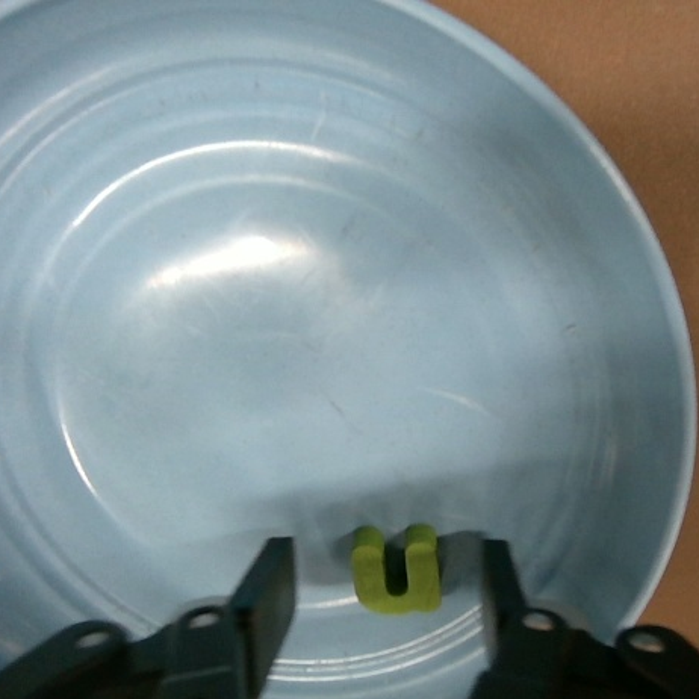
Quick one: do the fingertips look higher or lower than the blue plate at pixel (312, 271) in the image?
Lower
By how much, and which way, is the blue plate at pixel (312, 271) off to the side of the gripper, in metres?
Left: 0.016 metres
